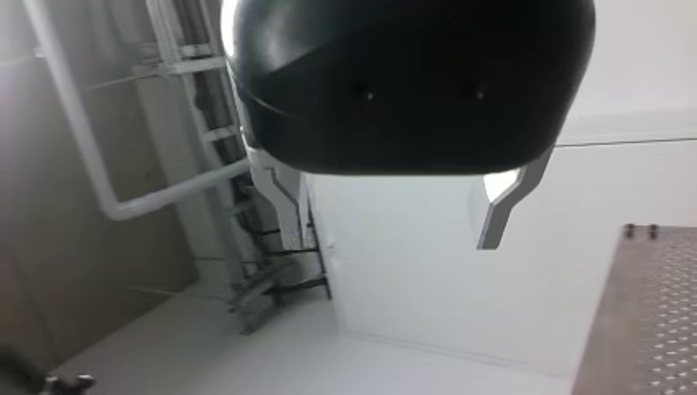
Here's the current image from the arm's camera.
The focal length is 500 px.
Question: Check which of pixel (600, 155) and pixel (276, 74) is farther from the camera.
Answer: pixel (600, 155)

Question: Give me the range from the camera to pixel (308, 297). [feet] Number only.
Answer: 7.4

Question: What's the z-distance of pixel (239, 339) from the camera? [feet] Number only.
Answer: 6.6

Question: Pixel (12, 142) and pixel (553, 331): which one is nearer to the camera?
Answer: pixel (553, 331)

Question: How far does the camera sit from pixel (201, 348)? [feet] Number only.
Answer: 6.6

